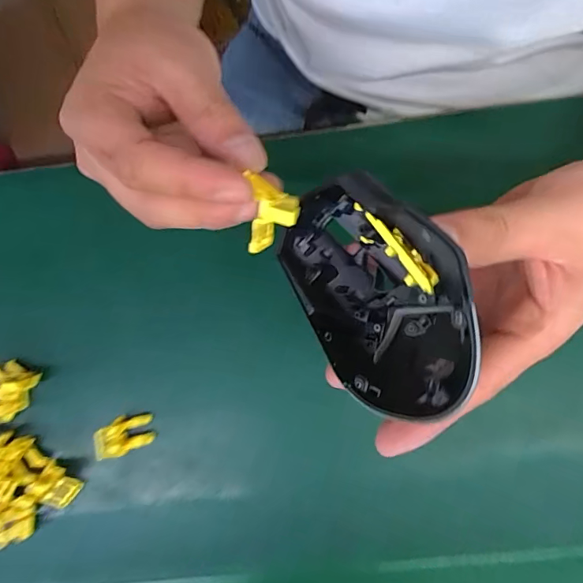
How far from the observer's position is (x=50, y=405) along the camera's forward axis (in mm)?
344

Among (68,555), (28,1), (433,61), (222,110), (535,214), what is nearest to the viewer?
(535,214)

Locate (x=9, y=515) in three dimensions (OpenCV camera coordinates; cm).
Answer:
(-18.5, 14.7, 32.2)

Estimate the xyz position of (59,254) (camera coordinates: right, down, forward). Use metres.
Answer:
(-0.175, -0.029, 0.358)

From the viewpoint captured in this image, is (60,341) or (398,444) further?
(60,341)

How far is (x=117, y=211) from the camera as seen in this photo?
35.9cm

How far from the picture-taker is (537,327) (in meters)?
0.192

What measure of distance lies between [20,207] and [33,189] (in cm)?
1.7

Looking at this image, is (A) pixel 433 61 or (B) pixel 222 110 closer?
(B) pixel 222 110

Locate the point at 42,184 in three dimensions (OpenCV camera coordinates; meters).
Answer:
(-0.184, -0.080, 0.349)

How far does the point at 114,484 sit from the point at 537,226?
1.022 ft

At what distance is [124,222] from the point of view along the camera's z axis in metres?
0.361

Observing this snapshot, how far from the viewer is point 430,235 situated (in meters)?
0.178

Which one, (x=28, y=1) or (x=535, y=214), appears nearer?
(x=535, y=214)

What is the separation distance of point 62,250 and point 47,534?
0.653ft

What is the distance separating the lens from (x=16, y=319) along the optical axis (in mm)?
352

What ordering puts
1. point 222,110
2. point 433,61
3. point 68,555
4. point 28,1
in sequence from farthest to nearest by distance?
point 28,1
point 68,555
point 433,61
point 222,110

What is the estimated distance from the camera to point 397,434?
0.196 metres

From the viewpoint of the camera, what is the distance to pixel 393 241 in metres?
0.191

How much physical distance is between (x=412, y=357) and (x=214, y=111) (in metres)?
0.145

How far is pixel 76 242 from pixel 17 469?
6.37 inches

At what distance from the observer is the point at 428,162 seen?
325mm

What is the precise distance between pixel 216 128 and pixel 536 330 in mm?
166
